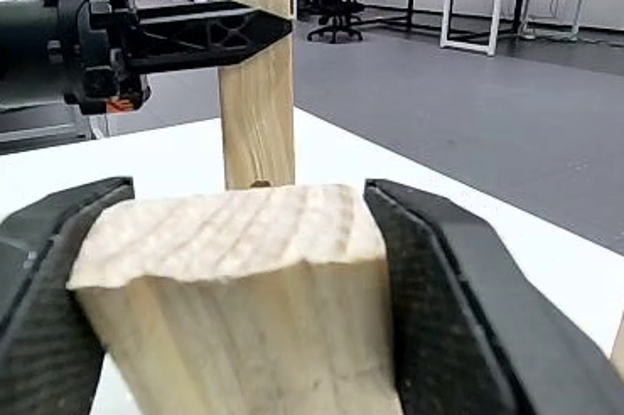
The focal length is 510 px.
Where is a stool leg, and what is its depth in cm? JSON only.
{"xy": [255, 329], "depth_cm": 7.5}
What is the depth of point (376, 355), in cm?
7.9
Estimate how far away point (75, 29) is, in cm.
22.4
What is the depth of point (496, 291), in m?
0.061
